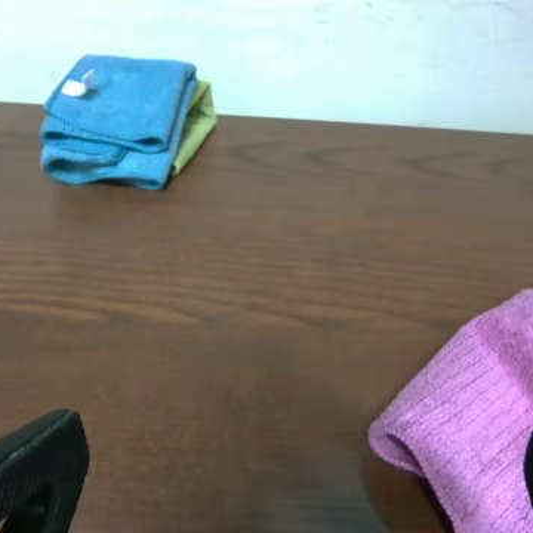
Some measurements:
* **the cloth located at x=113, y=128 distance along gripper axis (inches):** 14.7
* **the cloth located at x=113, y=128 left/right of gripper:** left
